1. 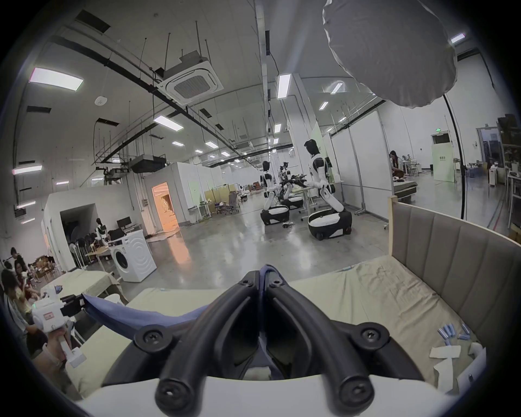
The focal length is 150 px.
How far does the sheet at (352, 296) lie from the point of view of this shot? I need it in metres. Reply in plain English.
Roughly 0.59 metres.
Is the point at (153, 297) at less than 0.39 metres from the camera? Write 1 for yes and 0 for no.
0
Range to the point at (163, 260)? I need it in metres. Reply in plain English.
The depth is 3.12 metres.
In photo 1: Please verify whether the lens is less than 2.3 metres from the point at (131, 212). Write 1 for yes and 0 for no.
0
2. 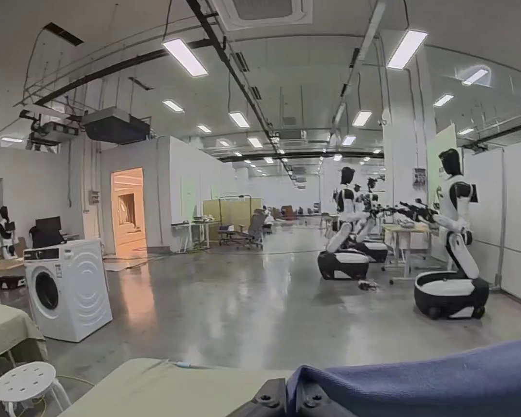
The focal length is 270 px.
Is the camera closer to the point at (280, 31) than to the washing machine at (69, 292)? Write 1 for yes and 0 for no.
0
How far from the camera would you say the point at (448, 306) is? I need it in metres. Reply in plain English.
Close to 1.92 metres.
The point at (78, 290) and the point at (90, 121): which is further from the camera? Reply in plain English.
The point at (90, 121) is deeper.
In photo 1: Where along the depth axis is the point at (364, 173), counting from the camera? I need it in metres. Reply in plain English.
Around 2.37 metres.
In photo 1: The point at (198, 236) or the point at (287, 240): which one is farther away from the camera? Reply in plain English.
Looks like the point at (198, 236).
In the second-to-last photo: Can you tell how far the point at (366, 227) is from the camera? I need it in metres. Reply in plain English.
It's about 2.19 metres away.
